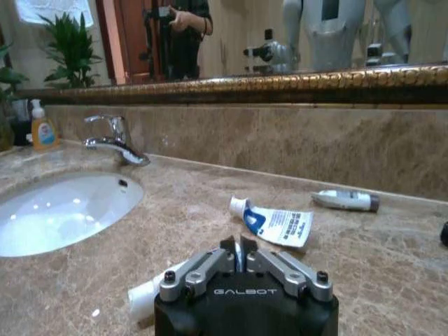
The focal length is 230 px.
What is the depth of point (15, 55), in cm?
130.2
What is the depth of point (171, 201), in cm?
49.9
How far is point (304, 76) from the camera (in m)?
0.462
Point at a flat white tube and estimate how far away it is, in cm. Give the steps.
Position in the image: (273, 222)
Endpoints: (240, 218), (309, 231)
Size in pixels = √((309 − 240)² + (231 − 218)²) = 70 px
True size ≈ 11.7 cm
Distance = focal length × true size / size in pixels = 230 × 11.7 / 70 = 38.4 cm
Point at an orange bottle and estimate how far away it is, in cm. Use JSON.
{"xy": [43, 130], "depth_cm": 99.6}
